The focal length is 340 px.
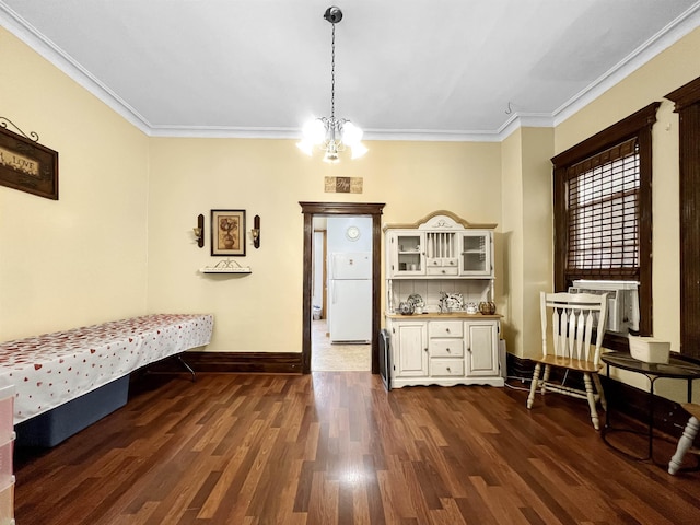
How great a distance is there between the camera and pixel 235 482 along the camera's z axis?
2.01 m

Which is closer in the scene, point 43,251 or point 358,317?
point 43,251

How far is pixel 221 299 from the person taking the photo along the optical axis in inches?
166

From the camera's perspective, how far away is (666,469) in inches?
83.6

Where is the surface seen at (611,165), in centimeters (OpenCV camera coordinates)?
(242, -90, 313)

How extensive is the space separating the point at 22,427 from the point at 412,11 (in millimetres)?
3928

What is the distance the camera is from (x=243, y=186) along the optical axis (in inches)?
166

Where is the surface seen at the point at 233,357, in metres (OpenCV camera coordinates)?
(-1.44, 1.17, 4.18)

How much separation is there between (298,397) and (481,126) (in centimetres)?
377

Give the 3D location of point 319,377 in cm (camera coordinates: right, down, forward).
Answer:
(-36, 139, 407)

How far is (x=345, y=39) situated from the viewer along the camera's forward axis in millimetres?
2568

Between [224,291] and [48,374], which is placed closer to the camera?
[48,374]

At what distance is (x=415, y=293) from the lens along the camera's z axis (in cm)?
419

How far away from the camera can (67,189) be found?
2994 mm

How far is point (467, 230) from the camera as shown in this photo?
3.88 m

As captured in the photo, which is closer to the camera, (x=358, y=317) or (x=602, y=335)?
(x=602, y=335)

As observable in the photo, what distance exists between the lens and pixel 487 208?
4.32 meters

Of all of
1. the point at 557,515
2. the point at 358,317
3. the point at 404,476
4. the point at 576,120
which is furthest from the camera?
the point at 358,317

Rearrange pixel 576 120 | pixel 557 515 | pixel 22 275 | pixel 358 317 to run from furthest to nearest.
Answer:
pixel 358 317
pixel 576 120
pixel 22 275
pixel 557 515

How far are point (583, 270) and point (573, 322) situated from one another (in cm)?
68

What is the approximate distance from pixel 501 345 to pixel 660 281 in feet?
5.08

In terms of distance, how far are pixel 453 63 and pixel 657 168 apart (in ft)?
6.01

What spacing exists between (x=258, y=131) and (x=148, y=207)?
1654 mm
